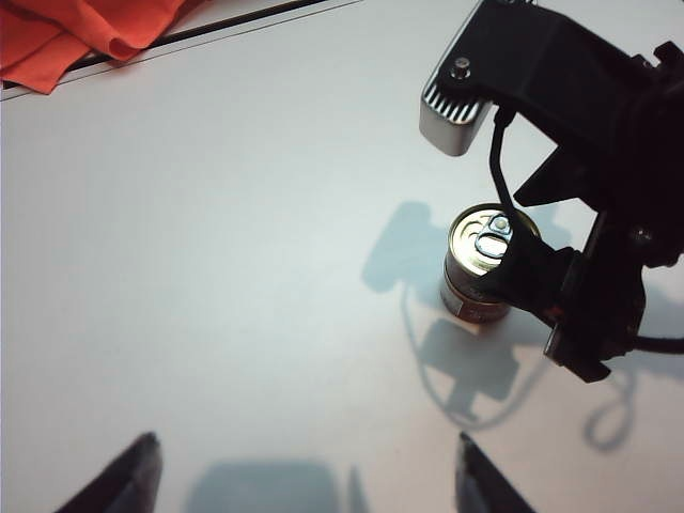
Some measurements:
From the fingertips, how far forward (along the gripper axis) is the can?
a: 137 mm
b: 201 mm
b

Is the can sitting left or right of the fingertips?
a: left
b: right
b

